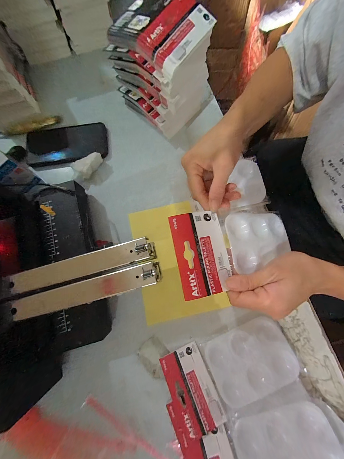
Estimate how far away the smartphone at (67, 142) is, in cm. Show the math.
Edges: (26, 151), (108, 139)
Actual span across the view ≈ 17.0 cm
Span in pixels = √((108 - 26)² + (151 - 139)²) = 83 px
Focal length ≈ 170 px
Depth = focal length × actual span / span in pixels = 170 × 17.0 / 83 = 34.8 cm
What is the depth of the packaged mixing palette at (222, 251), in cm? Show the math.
Edges: (173, 248), (290, 249)
Actual span across the view ≈ 15.6 cm
Span in pixels = √((290 - 173)² + (249 - 248)²) = 117 px
Depth = focal length × actual span / span in pixels = 170 × 15.6 / 117 = 22.7 cm
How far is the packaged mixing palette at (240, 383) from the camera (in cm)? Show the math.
Edges: (172, 401), (287, 341)
Actual span across the view ≈ 19.4 cm
Span in pixels = √((287 - 172)² + (401 - 341)²) = 130 px
Depth = focal length × actual span / span in pixels = 170 × 19.4 / 130 = 25.4 cm
